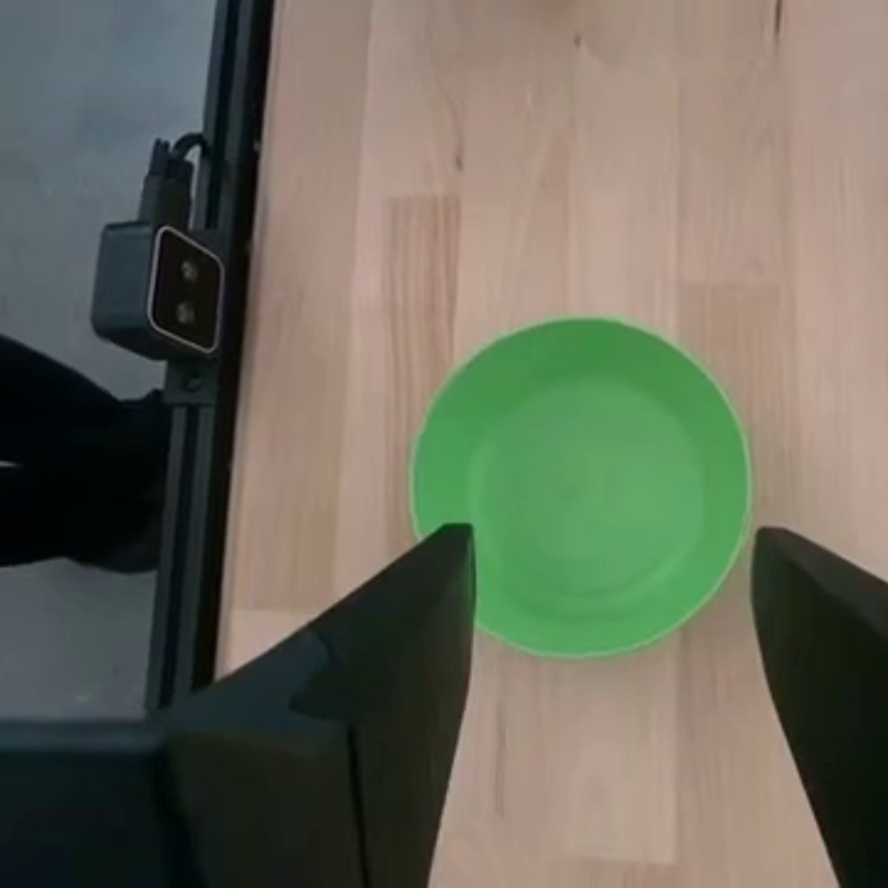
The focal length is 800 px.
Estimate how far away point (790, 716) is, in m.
0.093
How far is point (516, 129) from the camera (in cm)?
35.4
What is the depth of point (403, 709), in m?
0.067
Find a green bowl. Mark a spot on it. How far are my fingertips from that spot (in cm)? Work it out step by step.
Where the fingertips would meet: at (622, 581), depth ≈ 10.9 cm
Green bowl: at (580, 447), depth ≈ 32.5 cm
Ahead = object depth - fingertip depth = 32.5 - 10.9 = 21.6 cm
Right of the fingertips ≈ 0.4 cm
Down from the fingertips ≈ -1.8 cm
Straight-line distance = sqrt(ahead^2 + right^2 + down^2) = sqrt(21.6^2 + 0.4^2 + (-1.8)^2) = 21.7 cm
